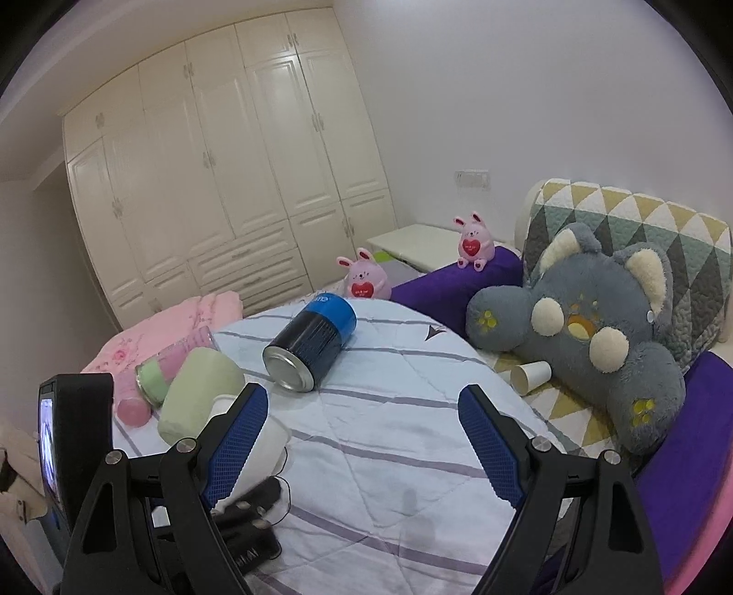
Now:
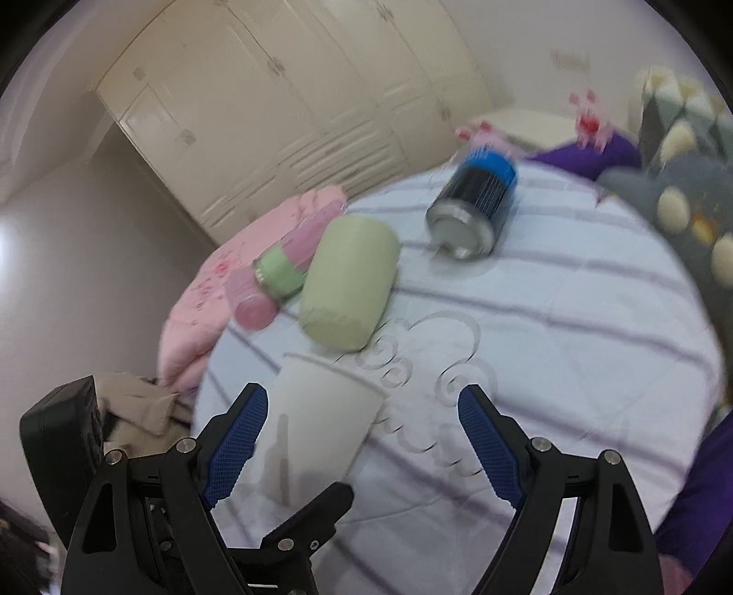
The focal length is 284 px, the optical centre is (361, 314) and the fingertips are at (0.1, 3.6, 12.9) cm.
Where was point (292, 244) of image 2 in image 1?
[165, 360]
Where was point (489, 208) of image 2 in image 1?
[313, 352]
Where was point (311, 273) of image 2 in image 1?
[169, 392]
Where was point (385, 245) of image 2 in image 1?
[229, 376]
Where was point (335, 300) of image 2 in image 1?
[183, 417]
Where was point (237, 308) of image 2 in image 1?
[119, 405]
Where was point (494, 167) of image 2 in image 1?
[332, 310]
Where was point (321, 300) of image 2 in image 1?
[172, 416]
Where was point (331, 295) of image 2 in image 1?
[179, 414]
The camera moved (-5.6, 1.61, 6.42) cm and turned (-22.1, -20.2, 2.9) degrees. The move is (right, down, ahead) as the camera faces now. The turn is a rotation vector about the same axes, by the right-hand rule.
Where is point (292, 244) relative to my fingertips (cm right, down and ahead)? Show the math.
Same point in image 1: (165, 360)
Lens distortion: too large to triangulate
Estimated depth ≈ 31.6 cm
Right of the camera ≈ -8.1 cm
Down from the camera ≈ -8.2 cm
From the fingertips = (right, down, depth) - fingertips = (-8.1, -8.2, 31.6) - (0.1, 3.6, 12.9) = (-8.2, -11.8, 18.7) cm
Would the fingertips close on that exact spot? no
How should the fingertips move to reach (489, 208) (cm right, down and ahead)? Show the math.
Same point in image 1: (313, 352)
Lens distortion: too large to triangulate
Estimated depth ≈ 20.3 cm
Right of the camera ≈ 10.5 cm
Down from the camera ≈ -8.7 cm
From the fingertips = (right, down, depth) - fingertips = (10.5, -8.7, 20.3) - (0.1, 3.6, 12.9) = (10.4, -12.3, 7.4) cm
Would the fingertips close on that exact spot? no
